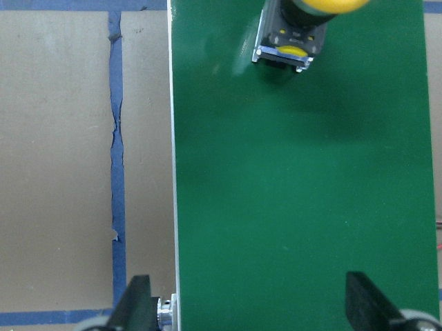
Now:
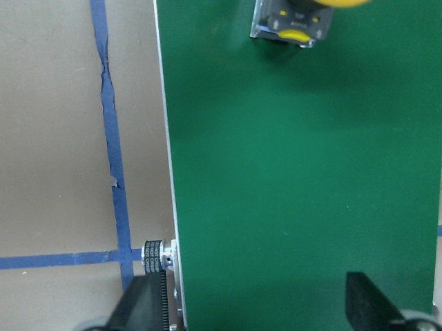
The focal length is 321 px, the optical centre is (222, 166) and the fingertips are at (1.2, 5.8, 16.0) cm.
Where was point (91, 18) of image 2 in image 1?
[108, 83]
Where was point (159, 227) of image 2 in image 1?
[157, 285]
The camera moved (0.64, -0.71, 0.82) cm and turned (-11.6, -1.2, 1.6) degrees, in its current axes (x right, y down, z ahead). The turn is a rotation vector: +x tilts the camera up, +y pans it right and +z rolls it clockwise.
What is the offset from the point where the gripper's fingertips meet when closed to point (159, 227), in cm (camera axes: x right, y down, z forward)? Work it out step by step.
Match in image 1: (157, 285)
Lens distortion: small, but there's too little parallax to triangulate reliably
Depth ≈ 24.9 cm
Right of the camera = (x − centre x) × depth ÷ focal length = (159 − 222) × 24.9 ÷ 321 = -4.9 cm
Down from the camera = (y − centre y) × depth ÷ focal length = (227 − 166) × 24.9 ÷ 321 = 4.7 cm
From the fingertips = (right, down, depth) − fingertips = (-4.9, 4.7, 24.9) − (1.2, 5.8, 16.0) = (-6.1, -1.1, 8.9) cm
Between the fingers? no
